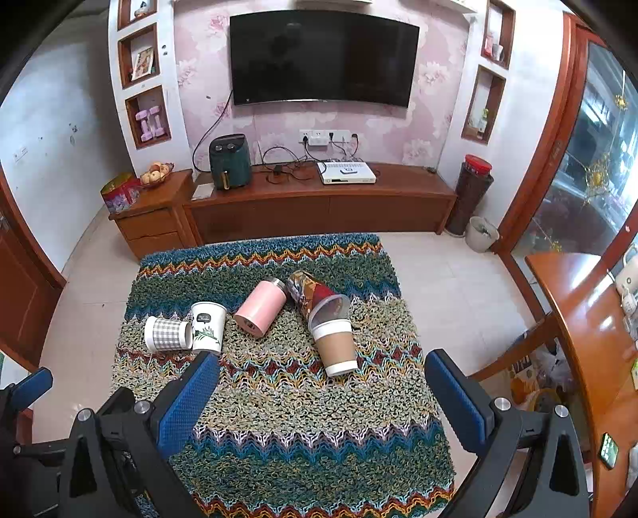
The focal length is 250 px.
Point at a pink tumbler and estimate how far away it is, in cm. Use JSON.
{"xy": [258, 312], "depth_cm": 42.3}
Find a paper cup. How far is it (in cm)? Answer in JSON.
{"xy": [209, 315], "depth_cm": 40.5}
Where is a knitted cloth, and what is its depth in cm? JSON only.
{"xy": [284, 439], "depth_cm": 34.0}
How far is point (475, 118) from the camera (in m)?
1.247
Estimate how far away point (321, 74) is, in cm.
104.6
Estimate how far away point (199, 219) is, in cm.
134.1
